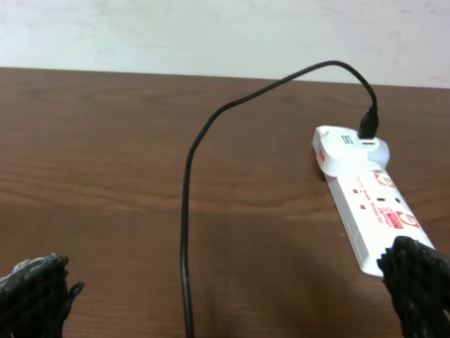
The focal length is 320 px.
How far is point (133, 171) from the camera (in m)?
0.37
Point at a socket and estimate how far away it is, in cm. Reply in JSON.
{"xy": [372, 204], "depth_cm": 29.2}
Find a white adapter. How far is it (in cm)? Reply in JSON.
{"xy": [348, 144], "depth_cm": 33.4}
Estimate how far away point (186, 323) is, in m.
0.23
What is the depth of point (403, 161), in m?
0.40
